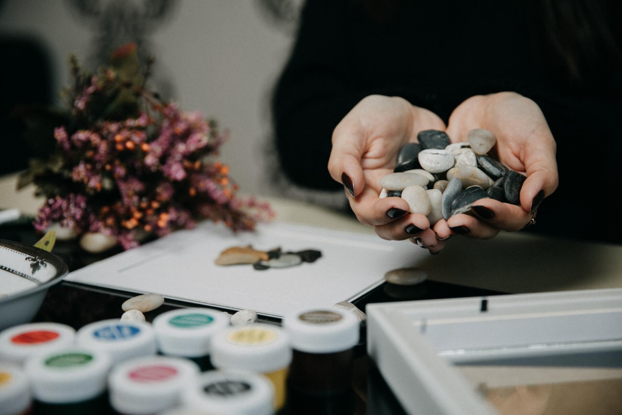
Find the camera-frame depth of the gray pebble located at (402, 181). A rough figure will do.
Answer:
Roughly 0.50 meters.
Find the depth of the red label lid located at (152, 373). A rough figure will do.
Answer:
Roughly 0.32 meters.
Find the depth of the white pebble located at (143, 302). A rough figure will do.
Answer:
Roughly 0.46 meters.
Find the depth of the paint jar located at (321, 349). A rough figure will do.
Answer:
Roughly 0.35 meters.
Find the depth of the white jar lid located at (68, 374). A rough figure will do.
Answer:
Roughly 0.31 meters.
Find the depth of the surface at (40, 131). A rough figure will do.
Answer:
Roughly 0.63 meters.
